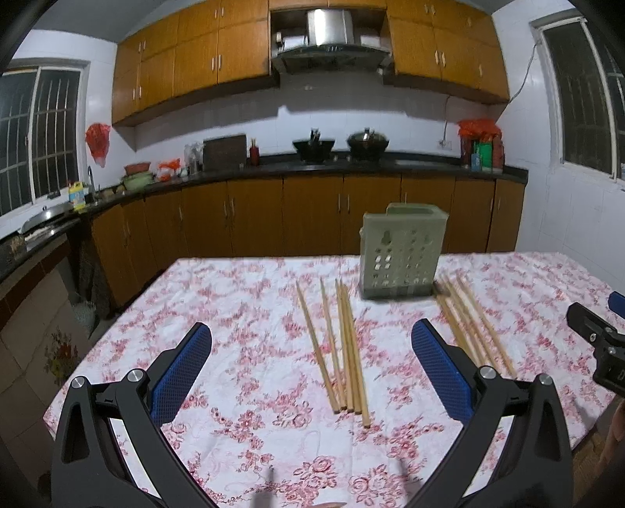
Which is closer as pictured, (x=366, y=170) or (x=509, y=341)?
(x=509, y=341)

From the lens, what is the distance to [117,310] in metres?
1.29

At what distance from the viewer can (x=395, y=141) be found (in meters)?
1.83

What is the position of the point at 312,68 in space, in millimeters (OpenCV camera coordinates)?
(7, -1500, 1531)

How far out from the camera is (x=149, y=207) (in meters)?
1.57

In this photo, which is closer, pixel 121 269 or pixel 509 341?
pixel 509 341

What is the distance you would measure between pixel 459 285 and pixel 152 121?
2767 mm

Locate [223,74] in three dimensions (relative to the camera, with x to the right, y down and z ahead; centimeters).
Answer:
(-65.6, -133.5, 133.8)

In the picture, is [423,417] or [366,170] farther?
[366,170]

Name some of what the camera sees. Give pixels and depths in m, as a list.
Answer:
- floral-cloth tabletop [234,304]: 0.388 m

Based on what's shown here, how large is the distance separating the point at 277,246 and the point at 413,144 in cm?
145.6

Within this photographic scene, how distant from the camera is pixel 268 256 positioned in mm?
1684

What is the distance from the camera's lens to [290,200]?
1520 mm

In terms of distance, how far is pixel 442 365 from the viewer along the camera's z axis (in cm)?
7.8

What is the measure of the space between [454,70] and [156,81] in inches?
95.55

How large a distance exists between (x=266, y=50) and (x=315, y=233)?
1425 mm

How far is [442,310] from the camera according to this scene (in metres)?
0.34

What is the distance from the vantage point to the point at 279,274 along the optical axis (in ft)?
1.57
